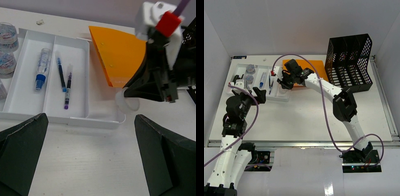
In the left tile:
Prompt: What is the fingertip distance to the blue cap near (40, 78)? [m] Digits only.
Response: 0.291

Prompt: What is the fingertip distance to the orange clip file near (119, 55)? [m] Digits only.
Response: 0.373

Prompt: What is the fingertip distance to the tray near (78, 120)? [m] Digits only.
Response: 0.219

